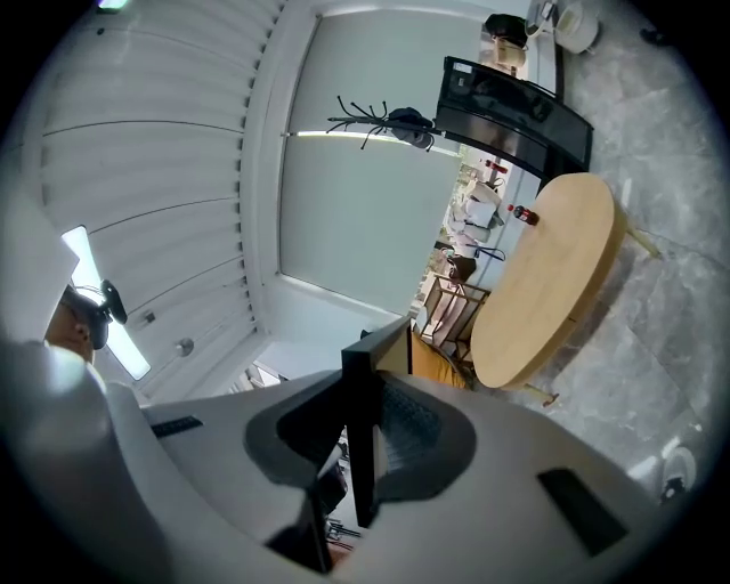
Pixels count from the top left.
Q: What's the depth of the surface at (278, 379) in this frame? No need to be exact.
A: 418 cm or so.
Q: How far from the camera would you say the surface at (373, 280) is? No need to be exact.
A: The camera is 192 cm from the surface at (373, 280).
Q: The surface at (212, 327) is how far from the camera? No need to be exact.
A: Its depth is about 174 cm.
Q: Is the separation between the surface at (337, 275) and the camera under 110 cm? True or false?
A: False
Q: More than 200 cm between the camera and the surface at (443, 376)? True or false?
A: False
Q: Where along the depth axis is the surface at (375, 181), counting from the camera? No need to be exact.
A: Somewhere near 144 cm.
